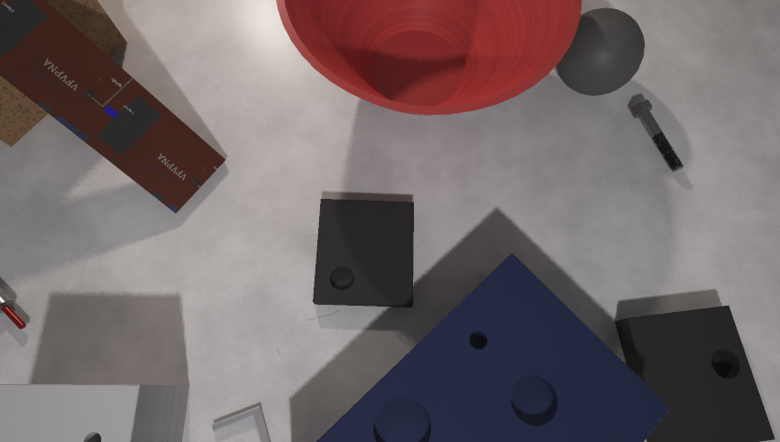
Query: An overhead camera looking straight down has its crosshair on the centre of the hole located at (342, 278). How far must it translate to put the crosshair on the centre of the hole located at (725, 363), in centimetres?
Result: 22.9 centimeters.
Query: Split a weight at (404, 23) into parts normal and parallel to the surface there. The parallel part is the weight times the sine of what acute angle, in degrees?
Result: 57°.
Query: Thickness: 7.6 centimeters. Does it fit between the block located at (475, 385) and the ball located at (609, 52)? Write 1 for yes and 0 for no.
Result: 1
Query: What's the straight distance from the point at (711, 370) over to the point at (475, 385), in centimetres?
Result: 14.8 centimeters.
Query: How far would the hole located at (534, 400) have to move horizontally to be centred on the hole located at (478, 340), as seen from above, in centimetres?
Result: 3.9 centimeters.
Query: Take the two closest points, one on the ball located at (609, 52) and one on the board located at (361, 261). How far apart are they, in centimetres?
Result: 13.7 centimeters.
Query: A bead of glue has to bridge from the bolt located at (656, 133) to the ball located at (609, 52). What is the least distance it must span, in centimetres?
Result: 1.7 centimeters.
